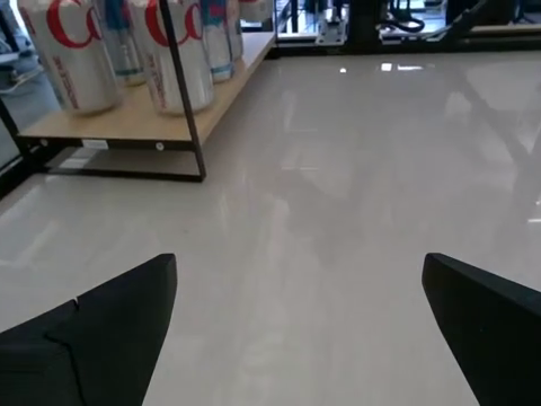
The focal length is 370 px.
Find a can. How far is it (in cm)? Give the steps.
Pixel: (62, 20)
Endpoints: (42, 63), (101, 39)
Size in the image = sqrt((101 - 42)^2 + (63 - 39)^2) = 64 px
Real size ≈ 6.1 cm
Depth = focal length * real size / size in the image = 370 * 6.1 / 64 = 35.3 cm
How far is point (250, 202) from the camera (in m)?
0.335
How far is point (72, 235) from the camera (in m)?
0.313
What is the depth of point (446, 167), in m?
0.360
